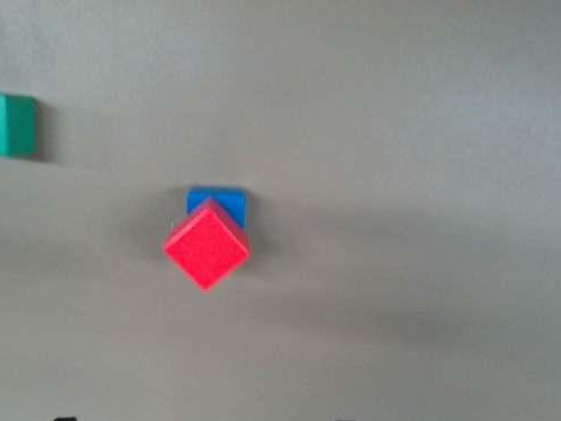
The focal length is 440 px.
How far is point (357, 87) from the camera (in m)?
0.39
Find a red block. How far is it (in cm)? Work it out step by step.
Location: (208, 243)
Opposite edges: (184, 219), (231, 270)
Size in pixels = √((231 − 184)² + (270 − 219)²) = 69 px
True size ≈ 5.4 cm
Depth = focal length × true size / size in pixels = 440 × 5.4 / 69 = 34.4 cm
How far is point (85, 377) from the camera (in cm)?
48.9
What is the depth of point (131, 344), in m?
0.47
